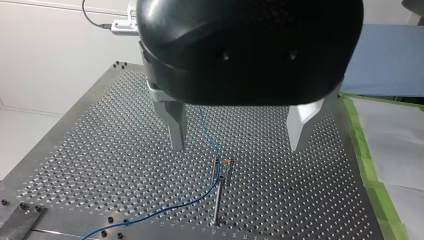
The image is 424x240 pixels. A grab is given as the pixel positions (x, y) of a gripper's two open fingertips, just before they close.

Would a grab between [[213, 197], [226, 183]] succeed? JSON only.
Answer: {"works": true}

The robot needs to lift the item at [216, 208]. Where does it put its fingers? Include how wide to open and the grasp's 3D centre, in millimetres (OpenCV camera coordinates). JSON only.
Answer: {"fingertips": [[212, 187], [227, 194]], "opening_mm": 30, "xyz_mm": [8, 112, 555]}

